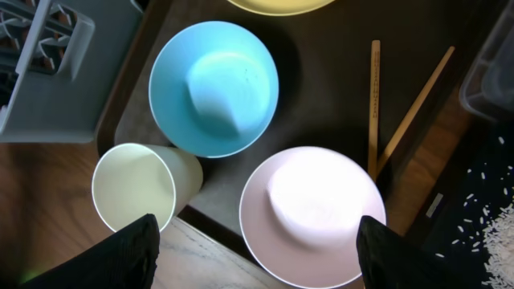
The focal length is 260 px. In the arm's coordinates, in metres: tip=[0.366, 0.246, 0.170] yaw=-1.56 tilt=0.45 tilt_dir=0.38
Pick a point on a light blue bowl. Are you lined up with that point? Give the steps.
Light blue bowl: at (213, 89)
Going straight down, the gripper lands at: (284, 176)
Offset right in the picture ≈ -0.074 m
Offset up in the picture ≈ 0.090 m
Picture right, in the arm's axes = (cos(yaw), sin(yaw)) = (cos(-1.56), sin(-1.56)) = (0.011, -1.000)
Picture up, in the arm's axes = (-sin(yaw), cos(yaw)) = (1.000, 0.011)
Move = offset right * picture right + offset up * picture up = -0.074 * (0.011, -1.000) + 0.090 * (1.000, 0.011) = (0.089, 0.075) m
Target = tip + move = (0.366, 0.246) + (0.089, 0.075) = (0.455, 0.321) m
Length of the move = sqrt(0.089^2 + 0.075^2) = 0.116 m
Lined up (within 0.02 m)? 0.116 >= 0.02, so no
